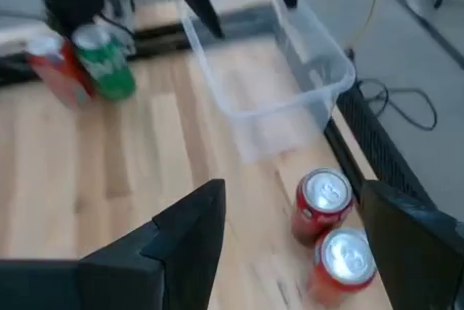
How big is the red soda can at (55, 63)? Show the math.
True span: about 12.6 cm
Opposite edges: (40, 36), (79, 106)
Apparent span = sqrt((79 - 40)^2 + (106 - 36)^2) = 80 px
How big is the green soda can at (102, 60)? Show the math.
True span: about 12.9 cm
Opposite edges: (88, 24), (118, 98)
Apparent span = sqrt((118 - 88)^2 + (98 - 24)^2) = 80 px
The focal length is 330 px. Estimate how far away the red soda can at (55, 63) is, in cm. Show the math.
Depth = focal length * true span / apparent span = 330 * 12.6 / 80 = 52.0 cm
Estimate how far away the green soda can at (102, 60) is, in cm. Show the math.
Depth = focal length * true span / apparent span = 330 * 12.9 / 80 = 53.2 cm
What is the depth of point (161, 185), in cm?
50.7
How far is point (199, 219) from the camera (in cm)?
7.5
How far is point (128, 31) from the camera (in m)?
0.647
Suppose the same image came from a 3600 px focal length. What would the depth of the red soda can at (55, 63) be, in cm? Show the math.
Depth = focal length * true span / apparent span = 3600 * 12.6 / 80 = 567.0 cm
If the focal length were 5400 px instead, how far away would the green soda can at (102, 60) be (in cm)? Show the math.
Depth = focal length * true span / apparent span = 5400 * 12.9 / 80 = 870.8 cm
